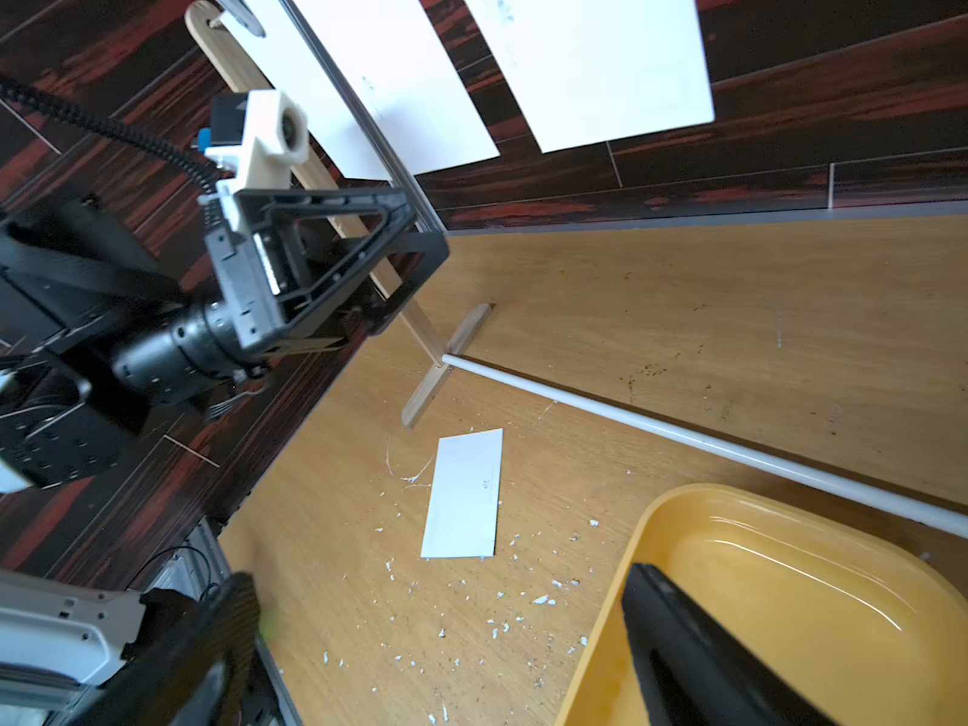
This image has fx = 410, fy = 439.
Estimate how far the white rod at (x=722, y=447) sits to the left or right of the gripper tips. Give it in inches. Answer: 9.9 in to the right
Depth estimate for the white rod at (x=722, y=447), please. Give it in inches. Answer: 14.0 in
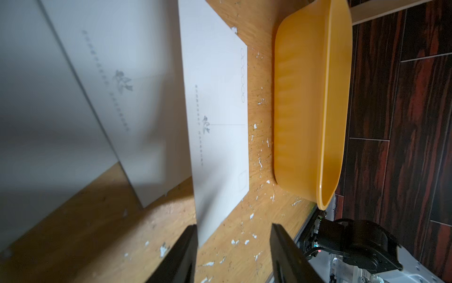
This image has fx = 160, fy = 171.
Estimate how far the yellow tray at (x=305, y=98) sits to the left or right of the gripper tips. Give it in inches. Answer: 3.2 in to the right
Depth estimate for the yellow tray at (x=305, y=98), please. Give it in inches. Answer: 6.8 in
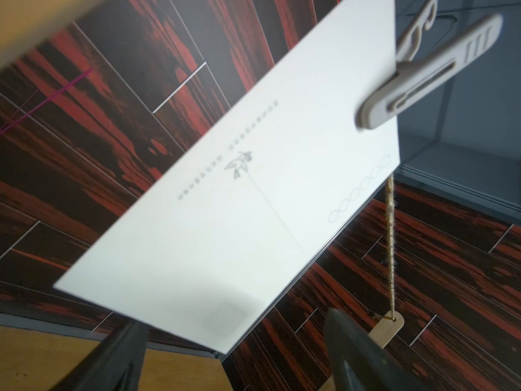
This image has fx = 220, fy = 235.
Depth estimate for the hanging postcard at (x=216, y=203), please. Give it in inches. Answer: 3.5 in
